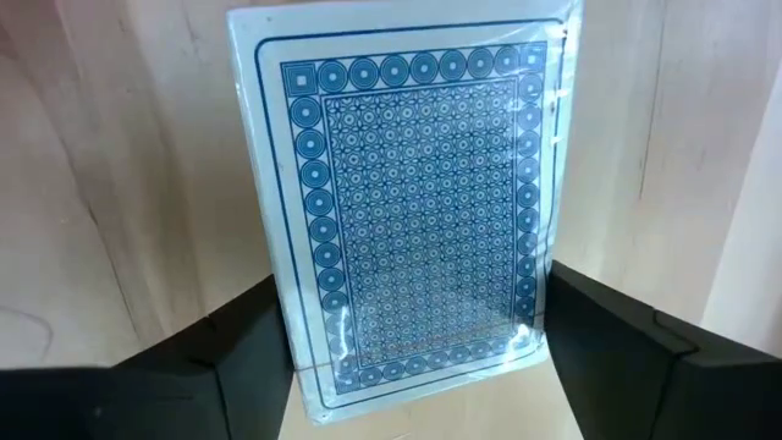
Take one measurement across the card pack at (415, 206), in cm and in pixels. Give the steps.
True size ~ 6.3 cm
Opposite edges: (263, 217), (558, 197)
Size in pixels = sqrt((558 - 263)**2 + (217 - 197)**2) = 296 px
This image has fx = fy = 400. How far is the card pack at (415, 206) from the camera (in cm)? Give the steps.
Depth = focal length * true size / size in pixels = 400 * 6.3 / 296 = 8.5 cm
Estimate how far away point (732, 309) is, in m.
0.145
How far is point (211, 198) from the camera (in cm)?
9.9
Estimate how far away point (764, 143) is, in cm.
12.1
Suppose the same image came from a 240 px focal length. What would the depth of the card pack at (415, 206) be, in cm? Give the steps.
Depth = focal length * true size / size in pixels = 240 * 6.3 / 296 = 5.1 cm
